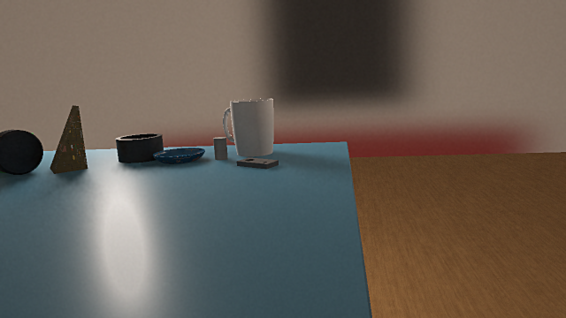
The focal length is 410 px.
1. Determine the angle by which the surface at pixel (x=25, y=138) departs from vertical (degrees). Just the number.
1
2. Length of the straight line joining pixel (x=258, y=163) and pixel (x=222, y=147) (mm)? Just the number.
123
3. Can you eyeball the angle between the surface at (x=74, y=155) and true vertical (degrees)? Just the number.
0
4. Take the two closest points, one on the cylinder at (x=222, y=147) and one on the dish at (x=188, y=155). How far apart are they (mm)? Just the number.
21
